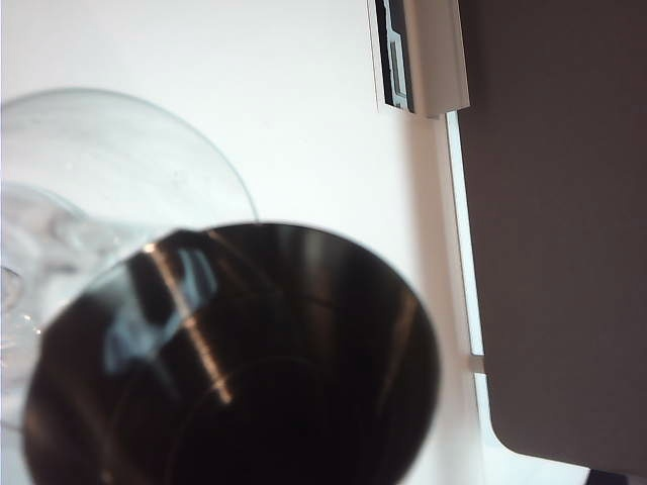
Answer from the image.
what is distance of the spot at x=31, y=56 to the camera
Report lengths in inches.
Looks like 10.3 inches.
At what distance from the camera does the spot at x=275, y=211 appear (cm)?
It's 38.3 centimetres away.
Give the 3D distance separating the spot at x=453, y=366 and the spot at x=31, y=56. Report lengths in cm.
That's roughly 51.6 centimetres.
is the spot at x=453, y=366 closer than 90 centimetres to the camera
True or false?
true
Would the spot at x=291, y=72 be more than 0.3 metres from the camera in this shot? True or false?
true
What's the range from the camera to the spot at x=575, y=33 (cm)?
Estimated at 49.4 centimetres.
